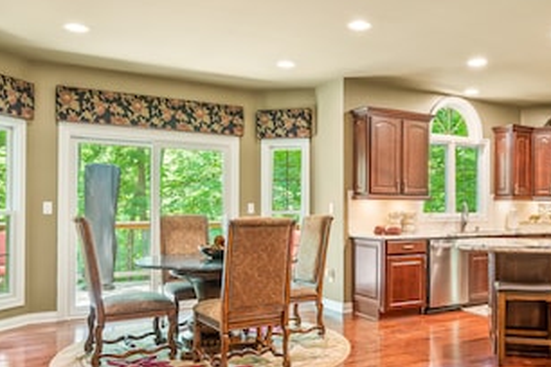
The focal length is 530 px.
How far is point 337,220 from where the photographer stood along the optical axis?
19.2 feet

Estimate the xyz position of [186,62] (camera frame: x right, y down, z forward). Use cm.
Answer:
(-84, -118, 546)

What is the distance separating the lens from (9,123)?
17.7 feet

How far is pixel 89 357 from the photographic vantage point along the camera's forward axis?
4.19 meters

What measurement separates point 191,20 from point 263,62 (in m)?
1.21

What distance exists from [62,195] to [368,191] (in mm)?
3115

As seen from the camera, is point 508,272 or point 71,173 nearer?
point 508,272

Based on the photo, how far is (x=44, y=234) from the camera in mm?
5564

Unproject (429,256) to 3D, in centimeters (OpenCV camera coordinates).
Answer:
(167, 79, 555)

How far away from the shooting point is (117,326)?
207 inches

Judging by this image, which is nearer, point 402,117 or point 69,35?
point 69,35

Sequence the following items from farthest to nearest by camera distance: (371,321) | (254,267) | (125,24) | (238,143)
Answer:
1. (238,143)
2. (371,321)
3. (125,24)
4. (254,267)

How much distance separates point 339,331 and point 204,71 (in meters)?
3.01

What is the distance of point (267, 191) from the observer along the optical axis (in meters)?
6.39

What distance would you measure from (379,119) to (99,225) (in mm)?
3156

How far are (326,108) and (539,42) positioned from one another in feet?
7.94

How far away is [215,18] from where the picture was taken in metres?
4.21

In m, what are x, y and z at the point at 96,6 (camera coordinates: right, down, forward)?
(-1.24, -1.25, 4.04)

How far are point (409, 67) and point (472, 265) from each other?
7.65ft

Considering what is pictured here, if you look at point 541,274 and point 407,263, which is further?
point 407,263

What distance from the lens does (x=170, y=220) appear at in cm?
536

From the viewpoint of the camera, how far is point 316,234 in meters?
4.85

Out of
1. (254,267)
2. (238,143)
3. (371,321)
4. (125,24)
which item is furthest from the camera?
(238,143)
